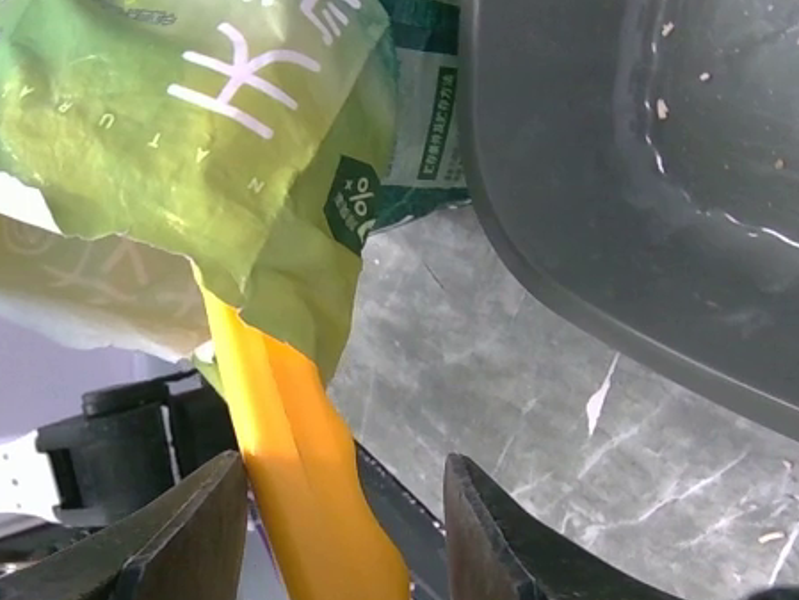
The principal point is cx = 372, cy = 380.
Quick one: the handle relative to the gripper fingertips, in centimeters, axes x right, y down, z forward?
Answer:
(-0.5, 1.3, -1.5)
